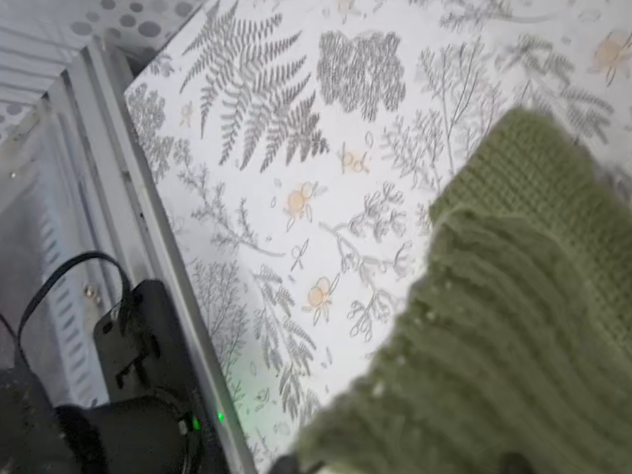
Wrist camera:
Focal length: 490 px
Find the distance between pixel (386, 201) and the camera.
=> 0.284 metres.
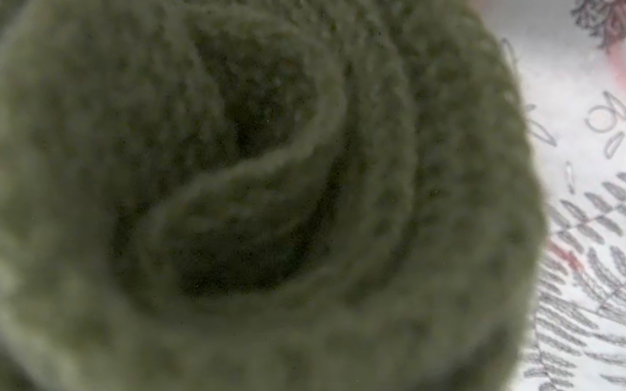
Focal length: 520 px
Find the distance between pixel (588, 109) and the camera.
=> 0.121 metres.
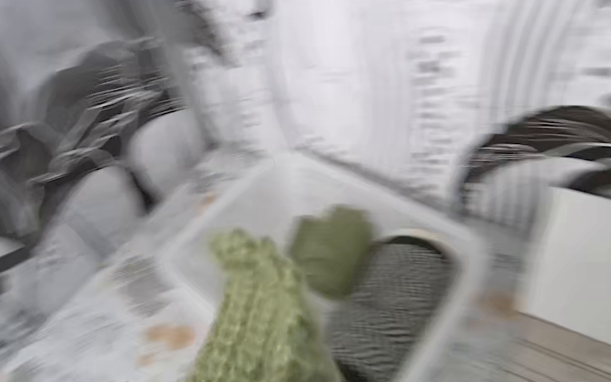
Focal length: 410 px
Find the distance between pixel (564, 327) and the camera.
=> 0.361 metres.
